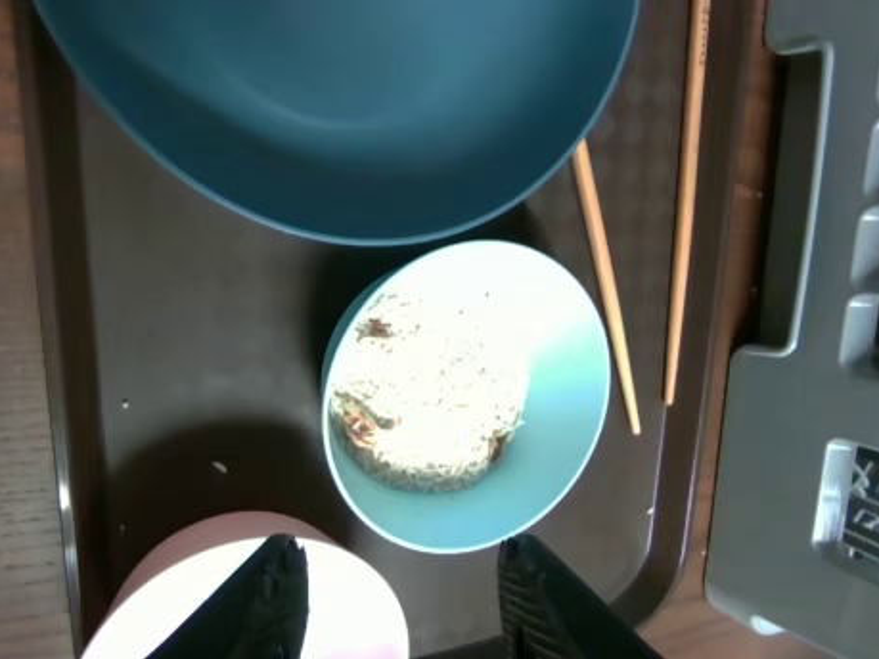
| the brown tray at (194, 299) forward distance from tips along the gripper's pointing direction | 0.145 metres |
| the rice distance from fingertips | 0.169 metres |
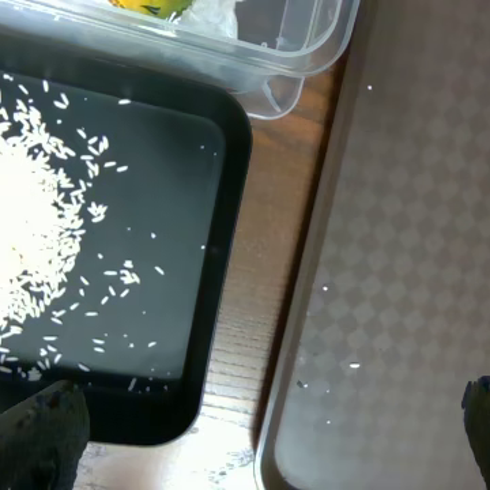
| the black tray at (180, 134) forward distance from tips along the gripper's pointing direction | 0.180 metres |
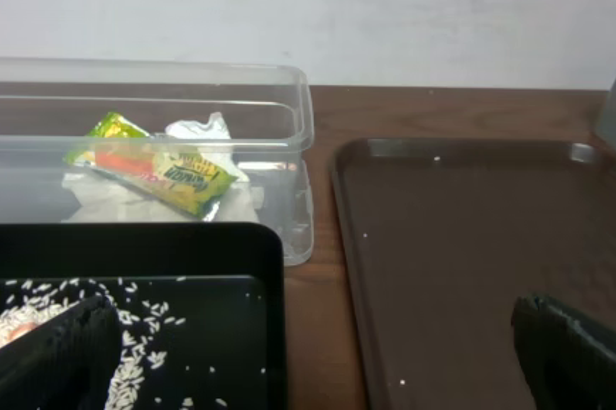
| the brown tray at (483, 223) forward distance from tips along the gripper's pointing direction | 0.253 metres |
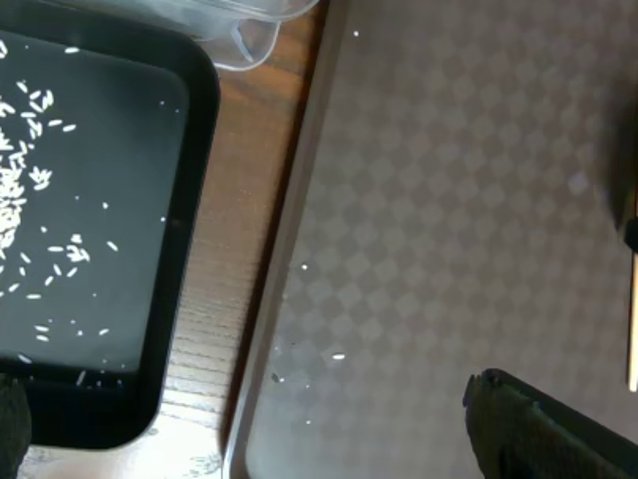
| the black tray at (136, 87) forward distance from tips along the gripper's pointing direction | 0.180 metres |
